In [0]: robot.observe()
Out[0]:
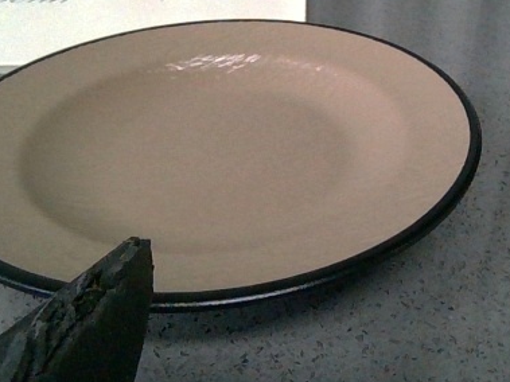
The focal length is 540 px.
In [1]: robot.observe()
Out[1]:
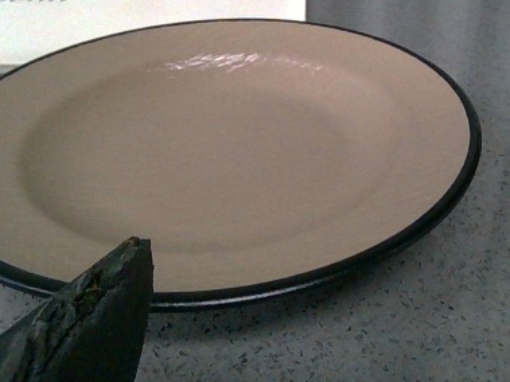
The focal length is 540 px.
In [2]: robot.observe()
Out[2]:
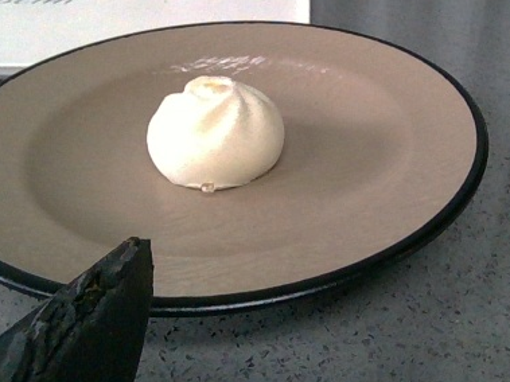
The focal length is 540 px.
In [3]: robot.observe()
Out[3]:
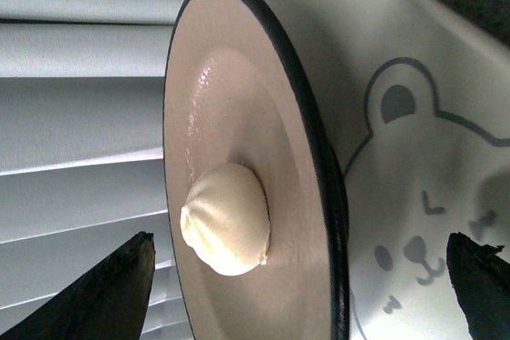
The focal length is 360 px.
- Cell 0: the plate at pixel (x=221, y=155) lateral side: left
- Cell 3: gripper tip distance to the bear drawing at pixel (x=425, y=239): 5 cm
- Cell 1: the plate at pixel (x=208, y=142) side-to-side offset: left: 6 cm
